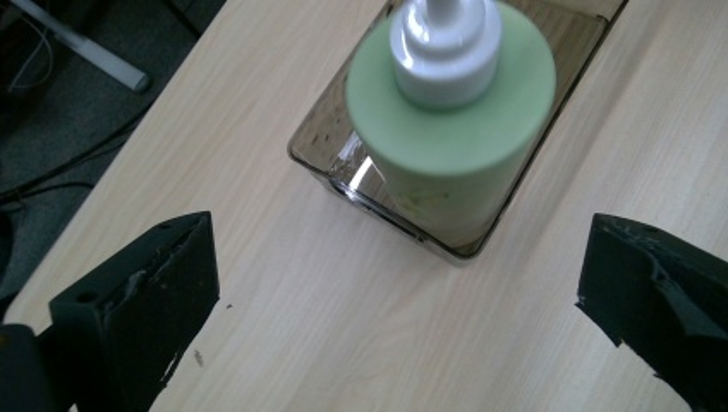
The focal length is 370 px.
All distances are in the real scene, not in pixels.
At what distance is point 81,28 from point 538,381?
72.85 inches

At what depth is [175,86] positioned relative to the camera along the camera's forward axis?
1.378ft

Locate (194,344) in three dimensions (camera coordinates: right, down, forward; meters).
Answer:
(-0.151, 0.126, 0.334)

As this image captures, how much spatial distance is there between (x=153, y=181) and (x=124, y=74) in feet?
3.795

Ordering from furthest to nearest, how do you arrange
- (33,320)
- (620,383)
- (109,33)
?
1. (109,33)
2. (33,320)
3. (620,383)

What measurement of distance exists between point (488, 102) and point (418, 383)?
233mm

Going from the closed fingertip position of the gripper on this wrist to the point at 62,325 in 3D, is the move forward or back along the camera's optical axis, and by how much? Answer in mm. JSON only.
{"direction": "back", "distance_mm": 58}

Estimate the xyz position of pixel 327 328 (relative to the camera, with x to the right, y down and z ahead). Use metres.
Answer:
(-0.030, 0.104, 0.313)

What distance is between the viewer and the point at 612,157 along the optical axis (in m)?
0.299

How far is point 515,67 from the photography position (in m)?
0.136

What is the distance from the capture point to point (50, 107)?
4.512 feet

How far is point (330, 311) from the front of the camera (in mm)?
316

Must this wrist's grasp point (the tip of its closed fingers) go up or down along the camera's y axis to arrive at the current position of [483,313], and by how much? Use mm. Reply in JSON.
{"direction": "down", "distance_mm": 78}

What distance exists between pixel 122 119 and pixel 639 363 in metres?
1.507

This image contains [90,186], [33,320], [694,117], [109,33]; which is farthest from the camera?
[109,33]

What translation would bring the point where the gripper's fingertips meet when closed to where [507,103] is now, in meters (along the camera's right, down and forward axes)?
(0.042, -0.043, 0.021)

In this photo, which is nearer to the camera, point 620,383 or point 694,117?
point 620,383

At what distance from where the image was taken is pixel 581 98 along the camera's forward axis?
0.316 meters

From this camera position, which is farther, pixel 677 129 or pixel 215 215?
pixel 215 215

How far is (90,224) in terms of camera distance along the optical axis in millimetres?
398

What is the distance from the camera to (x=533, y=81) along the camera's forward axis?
5.26 inches

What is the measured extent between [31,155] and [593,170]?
5.696 feet

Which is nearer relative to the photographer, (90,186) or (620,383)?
(620,383)

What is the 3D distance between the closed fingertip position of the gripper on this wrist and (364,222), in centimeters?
21.8

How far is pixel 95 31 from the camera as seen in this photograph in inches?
54.93

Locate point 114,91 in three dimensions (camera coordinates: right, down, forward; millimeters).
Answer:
(-890, -407, 1322)

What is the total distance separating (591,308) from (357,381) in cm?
24.8
